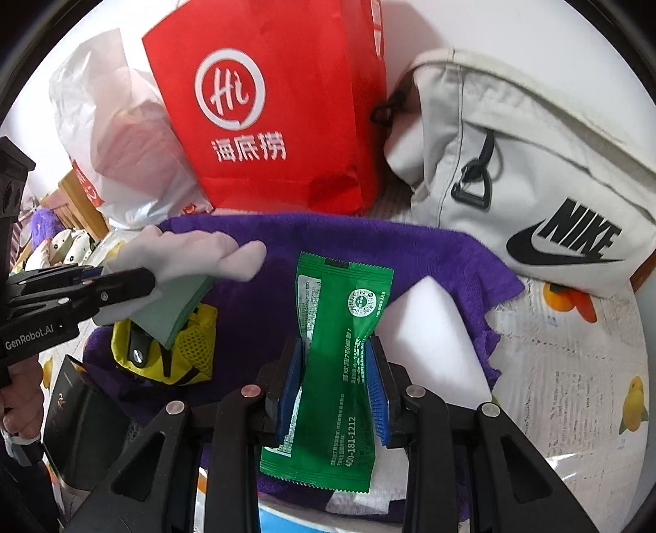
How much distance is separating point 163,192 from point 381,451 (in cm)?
37.3

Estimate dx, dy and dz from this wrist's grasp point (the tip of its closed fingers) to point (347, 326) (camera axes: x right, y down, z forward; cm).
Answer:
(0.6, -1.2, -0.3)

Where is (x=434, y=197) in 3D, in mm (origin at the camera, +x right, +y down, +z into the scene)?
(86, -69, 194)

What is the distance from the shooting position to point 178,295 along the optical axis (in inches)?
6.32

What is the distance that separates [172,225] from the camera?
253 mm

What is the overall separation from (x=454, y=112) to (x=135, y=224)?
0.418m

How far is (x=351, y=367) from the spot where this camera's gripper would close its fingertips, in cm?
1.6

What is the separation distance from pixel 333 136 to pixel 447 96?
0.099 m

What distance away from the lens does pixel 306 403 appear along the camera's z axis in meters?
0.107

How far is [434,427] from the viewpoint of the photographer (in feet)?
0.195

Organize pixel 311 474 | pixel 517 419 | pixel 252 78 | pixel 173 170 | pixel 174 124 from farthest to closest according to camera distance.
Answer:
pixel 173 170
pixel 174 124
pixel 252 78
pixel 517 419
pixel 311 474

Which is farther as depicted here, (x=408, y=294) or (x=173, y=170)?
(x=173, y=170)

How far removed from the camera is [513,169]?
13.9cm

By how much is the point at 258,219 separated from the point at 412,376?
0.626ft

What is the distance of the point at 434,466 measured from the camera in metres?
0.046

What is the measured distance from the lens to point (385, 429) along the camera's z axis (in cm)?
6.9

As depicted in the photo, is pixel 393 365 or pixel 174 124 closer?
pixel 393 365

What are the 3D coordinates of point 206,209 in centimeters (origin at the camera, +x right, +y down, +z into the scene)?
(-18.0, -9.9, 31.8)

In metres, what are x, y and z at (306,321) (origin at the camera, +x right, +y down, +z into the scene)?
(-0.014, 0.021, 0.127)

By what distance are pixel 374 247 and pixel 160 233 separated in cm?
17.2

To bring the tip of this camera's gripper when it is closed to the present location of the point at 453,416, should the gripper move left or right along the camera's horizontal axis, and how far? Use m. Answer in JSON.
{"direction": "right", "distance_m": 0.039}

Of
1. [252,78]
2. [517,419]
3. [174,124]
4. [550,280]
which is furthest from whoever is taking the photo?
[174,124]

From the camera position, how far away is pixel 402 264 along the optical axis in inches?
8.06

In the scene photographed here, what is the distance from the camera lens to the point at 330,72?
13.9 cm

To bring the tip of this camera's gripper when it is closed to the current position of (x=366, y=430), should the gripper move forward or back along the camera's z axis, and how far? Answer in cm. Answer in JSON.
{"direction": "back", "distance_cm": 2.5}

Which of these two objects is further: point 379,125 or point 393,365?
point 379,125
